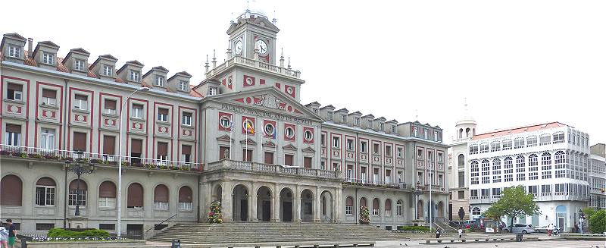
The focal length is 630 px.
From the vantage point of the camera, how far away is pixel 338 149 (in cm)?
6988

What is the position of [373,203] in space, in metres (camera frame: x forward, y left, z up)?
(72.12, -8.02, -9.10)

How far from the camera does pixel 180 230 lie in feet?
166

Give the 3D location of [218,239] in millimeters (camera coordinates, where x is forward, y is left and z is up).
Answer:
(46781, 6271, -8548)

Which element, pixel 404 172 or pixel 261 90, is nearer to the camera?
pixel 261 90

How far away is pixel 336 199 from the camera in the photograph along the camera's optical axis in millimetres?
60844

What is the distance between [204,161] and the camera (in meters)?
55.8

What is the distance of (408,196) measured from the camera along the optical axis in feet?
250

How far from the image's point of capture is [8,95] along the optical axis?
46406mm

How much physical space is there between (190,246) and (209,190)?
47.8ft

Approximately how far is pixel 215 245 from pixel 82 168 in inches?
399

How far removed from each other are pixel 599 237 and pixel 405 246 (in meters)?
28.5

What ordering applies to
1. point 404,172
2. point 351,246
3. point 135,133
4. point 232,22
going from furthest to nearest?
point 404,172
point 232,22
point 135,133
point 351,246

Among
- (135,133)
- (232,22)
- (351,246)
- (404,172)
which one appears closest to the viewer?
(351,246)

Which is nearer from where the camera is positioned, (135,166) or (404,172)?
(135,166)

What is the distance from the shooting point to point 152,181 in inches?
2090

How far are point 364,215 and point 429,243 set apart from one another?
1605 centimetres

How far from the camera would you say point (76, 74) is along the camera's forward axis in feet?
164

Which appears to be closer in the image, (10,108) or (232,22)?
(10,108)

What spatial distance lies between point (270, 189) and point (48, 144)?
61.6 feet

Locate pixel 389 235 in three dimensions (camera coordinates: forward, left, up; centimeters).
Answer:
(5969, -822, -1055)

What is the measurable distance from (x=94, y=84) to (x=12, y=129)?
23.5 feet

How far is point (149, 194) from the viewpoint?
5266 centimetres
